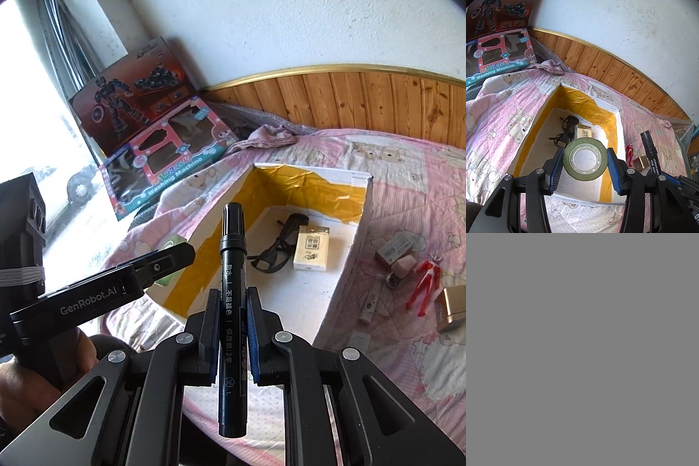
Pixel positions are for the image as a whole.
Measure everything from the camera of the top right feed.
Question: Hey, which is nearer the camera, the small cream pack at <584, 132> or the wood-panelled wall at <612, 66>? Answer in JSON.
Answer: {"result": "small cream pack"}

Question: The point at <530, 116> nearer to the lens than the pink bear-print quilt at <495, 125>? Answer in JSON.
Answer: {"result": false}

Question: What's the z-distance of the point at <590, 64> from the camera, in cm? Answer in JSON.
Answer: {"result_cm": 65.1}

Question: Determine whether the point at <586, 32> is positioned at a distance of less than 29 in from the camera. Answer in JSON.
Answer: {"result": true}

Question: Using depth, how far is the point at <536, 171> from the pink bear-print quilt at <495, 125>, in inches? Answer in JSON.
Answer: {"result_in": 12.3}

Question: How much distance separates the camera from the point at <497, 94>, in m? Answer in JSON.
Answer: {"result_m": 0.324}

